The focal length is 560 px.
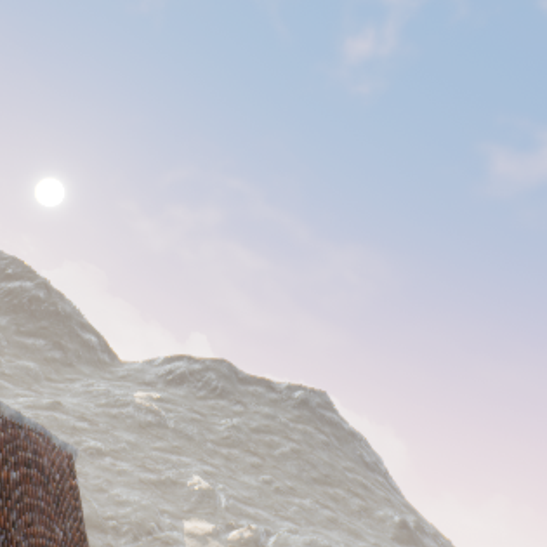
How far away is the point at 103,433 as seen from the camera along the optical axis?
241 feet

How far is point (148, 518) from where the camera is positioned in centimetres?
5411

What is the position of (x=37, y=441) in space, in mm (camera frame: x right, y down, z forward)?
(-5891, 4099, 13244)

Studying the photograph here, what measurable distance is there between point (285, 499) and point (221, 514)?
1804 cm

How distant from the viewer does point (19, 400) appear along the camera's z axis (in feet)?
244

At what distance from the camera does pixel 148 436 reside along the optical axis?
8031cm

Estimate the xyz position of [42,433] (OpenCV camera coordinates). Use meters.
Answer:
(-5.98, 4.03, 13.76)

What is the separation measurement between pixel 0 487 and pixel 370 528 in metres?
84.4

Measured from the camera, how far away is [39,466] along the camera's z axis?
510 inches

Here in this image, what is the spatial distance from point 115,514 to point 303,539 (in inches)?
866

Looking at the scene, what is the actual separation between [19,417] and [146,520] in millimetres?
45971

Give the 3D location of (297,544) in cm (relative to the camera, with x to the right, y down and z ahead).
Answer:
(160, 2788, 6236)

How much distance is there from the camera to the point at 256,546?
5940 centimetres

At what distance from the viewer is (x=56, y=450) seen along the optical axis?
47.7ft

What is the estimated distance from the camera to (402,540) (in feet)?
289

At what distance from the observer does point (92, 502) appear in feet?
168

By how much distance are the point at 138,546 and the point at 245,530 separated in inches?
631
